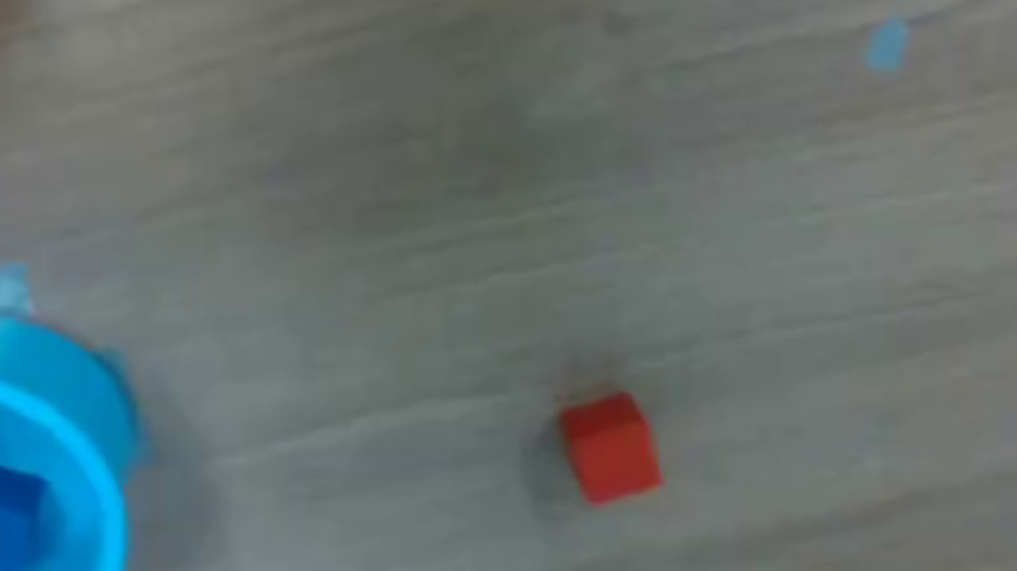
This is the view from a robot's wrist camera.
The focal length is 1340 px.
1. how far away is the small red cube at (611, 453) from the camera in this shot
440 mm
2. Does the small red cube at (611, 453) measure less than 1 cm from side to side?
no
